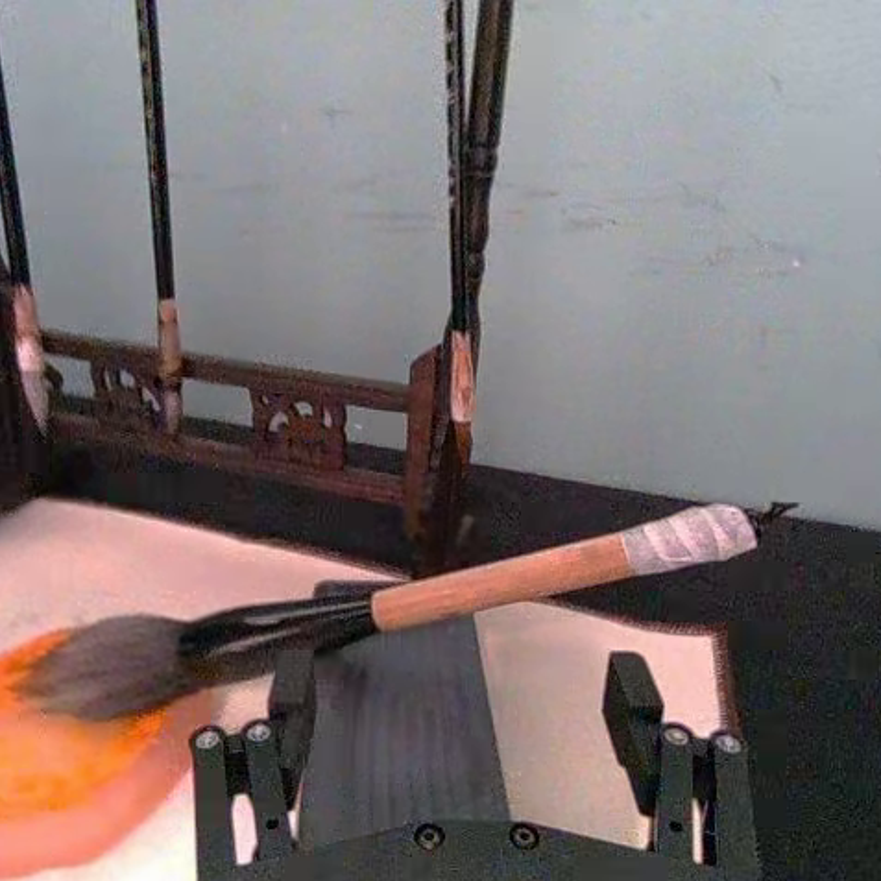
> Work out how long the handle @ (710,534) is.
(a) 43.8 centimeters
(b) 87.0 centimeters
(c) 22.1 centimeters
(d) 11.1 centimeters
d
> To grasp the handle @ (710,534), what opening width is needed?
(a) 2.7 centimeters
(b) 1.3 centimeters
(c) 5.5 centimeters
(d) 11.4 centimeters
b
